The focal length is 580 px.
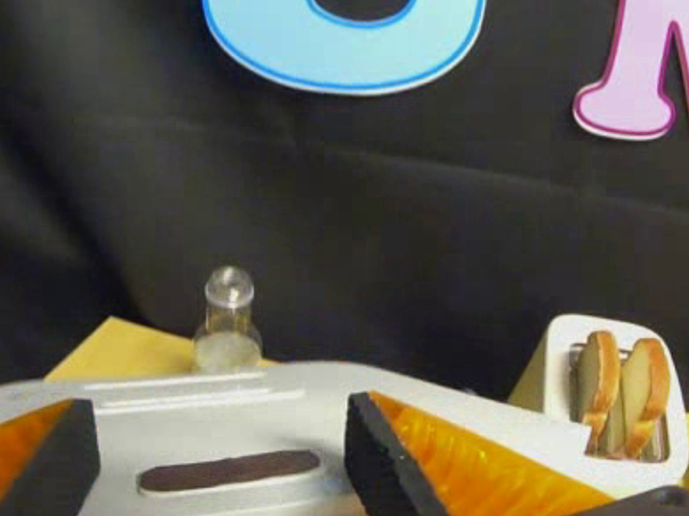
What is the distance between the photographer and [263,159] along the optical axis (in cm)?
55.8

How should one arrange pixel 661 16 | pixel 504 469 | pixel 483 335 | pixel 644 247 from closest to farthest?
pixel 504 469, pixel 661 16, pixel 644 247, pixel 483 335

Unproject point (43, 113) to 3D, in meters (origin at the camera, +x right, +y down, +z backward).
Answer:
(-0.334, -0.177, -0.543)

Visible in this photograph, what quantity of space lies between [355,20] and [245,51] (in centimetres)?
11.2

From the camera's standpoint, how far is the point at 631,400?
1.197 ft

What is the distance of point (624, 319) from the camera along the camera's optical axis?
0.614 metres

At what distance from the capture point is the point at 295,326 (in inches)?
26.18

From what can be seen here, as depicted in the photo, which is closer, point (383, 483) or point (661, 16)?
point (383, 483)

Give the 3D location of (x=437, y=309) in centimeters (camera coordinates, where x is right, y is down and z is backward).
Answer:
(10.7, 6.8, -63.7)

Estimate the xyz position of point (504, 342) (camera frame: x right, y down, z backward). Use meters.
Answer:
(0.193, 0.118, -0.652)

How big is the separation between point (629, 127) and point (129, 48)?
1.711 feet

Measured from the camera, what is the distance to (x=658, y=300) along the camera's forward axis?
59.7 centimetres

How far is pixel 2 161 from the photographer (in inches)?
22.88

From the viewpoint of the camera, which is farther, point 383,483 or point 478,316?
point 478,316

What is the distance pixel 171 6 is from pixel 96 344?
0.455 meters

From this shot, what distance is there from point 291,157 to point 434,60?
0.587 feet

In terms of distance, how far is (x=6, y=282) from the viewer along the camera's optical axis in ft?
2.243

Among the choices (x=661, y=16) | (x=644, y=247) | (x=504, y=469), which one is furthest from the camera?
(x=644, y=247)

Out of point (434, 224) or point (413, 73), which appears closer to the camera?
point (413, 73)

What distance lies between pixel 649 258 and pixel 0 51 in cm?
77.9

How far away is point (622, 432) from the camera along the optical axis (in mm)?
361

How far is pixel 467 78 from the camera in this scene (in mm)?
501

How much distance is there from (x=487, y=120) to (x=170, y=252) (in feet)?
1.253
